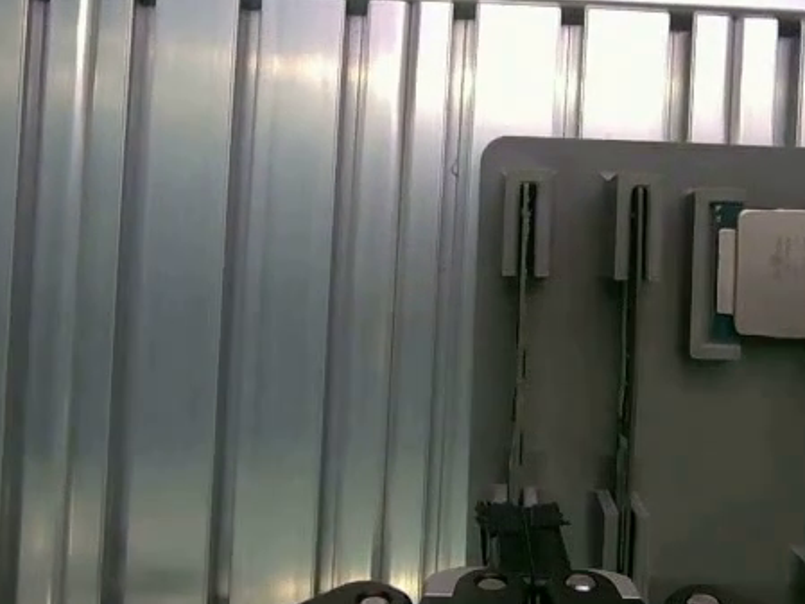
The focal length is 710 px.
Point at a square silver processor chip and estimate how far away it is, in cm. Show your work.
Position in the image: (793, 253)
Endpoints: (792, 210), (792, 337)
Apparent size = 337 - 210 = 127 px
Physical size ≈ 4.3 cm
Depth = focal length × physical size / apparent size = 710 × 4.3 / 127 = 24.0 cm
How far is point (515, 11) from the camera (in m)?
0.259
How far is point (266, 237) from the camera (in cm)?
25.9
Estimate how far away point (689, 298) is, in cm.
24.8
